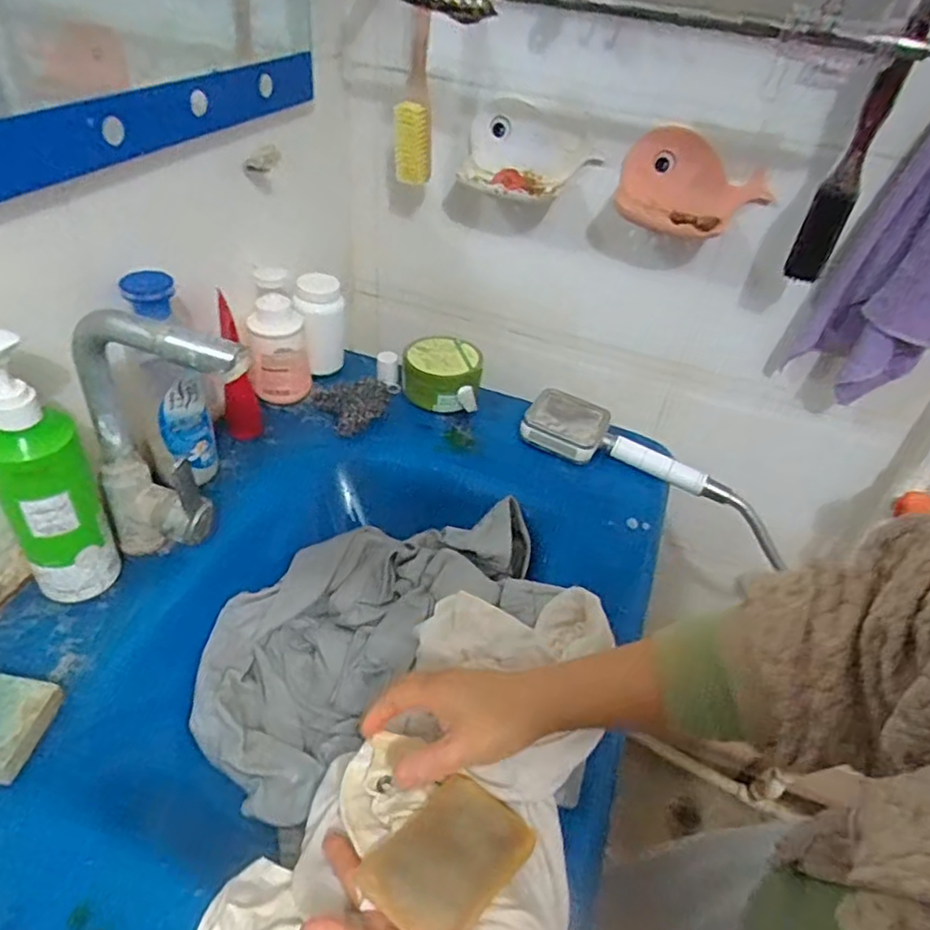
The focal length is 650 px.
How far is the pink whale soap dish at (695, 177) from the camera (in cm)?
70.3
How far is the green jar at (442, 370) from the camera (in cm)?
84.1
